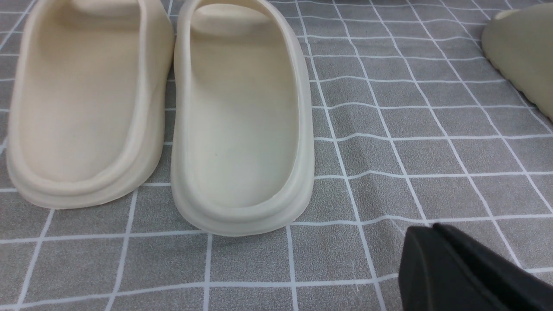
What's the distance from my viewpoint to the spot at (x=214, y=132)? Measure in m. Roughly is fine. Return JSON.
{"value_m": 0.27}

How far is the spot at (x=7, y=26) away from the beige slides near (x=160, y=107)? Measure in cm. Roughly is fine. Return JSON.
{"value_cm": 23}

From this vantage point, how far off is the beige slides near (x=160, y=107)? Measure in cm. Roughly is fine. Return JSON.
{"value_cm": 29}

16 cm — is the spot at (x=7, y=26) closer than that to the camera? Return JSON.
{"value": false}

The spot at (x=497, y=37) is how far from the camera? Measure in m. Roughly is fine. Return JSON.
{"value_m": 0.40}

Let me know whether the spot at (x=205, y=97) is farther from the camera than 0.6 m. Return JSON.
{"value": false}

